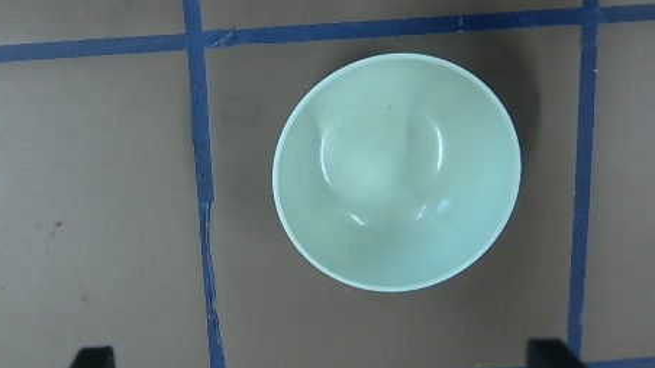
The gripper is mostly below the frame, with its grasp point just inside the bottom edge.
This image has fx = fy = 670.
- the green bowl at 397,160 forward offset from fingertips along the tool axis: 25.4 centimetres.
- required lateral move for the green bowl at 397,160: Right.
